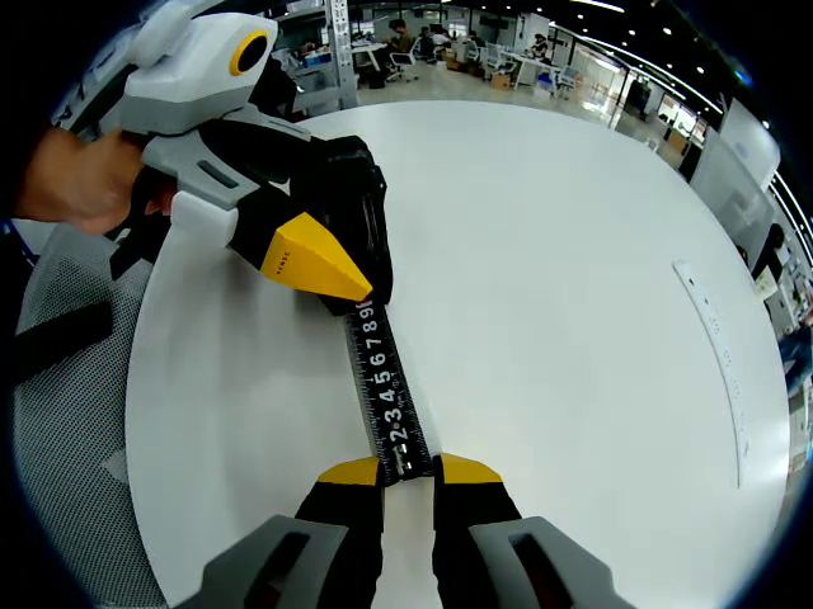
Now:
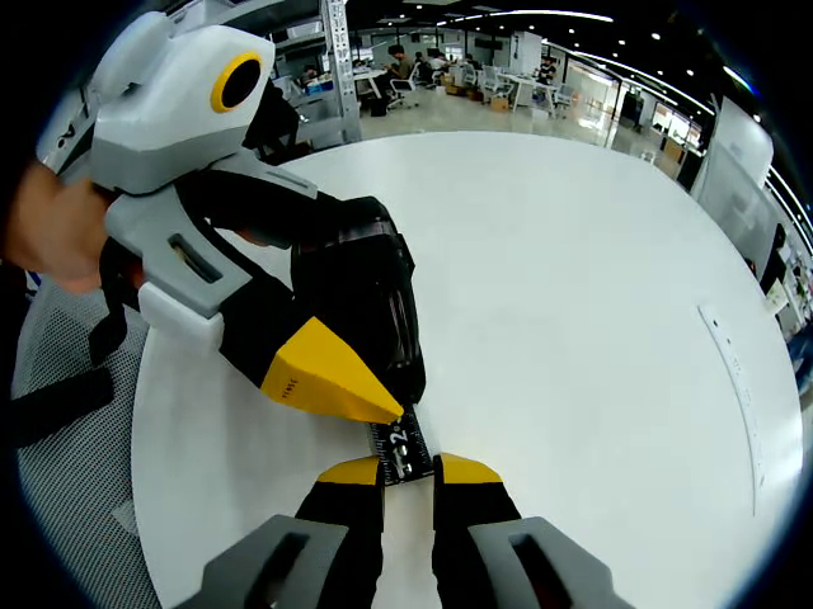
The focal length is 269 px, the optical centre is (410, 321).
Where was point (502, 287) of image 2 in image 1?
[474, 225]
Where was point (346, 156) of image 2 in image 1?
[339, 120]
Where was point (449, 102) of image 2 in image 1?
[449, 77]
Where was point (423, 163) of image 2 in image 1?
[413, 126]
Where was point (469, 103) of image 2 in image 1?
[470, 79]
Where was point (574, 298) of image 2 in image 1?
[543, 240]
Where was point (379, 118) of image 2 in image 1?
[377, 90]
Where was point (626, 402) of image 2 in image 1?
[594, 334]
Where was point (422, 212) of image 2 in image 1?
[407, 165]
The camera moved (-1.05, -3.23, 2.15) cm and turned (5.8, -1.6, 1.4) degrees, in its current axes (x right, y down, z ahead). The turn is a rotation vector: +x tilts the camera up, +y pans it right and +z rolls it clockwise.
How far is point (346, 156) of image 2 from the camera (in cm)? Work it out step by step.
Match in image 1: (339, 120)
Lens distortion: too large to triangulate
Depth by eye ≈ 33.9 cm
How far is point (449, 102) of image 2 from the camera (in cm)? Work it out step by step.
Match in image 1: (449, 77)
Lens distortion: too large to triangulate
Depth by eye ≈ 301.0 cm
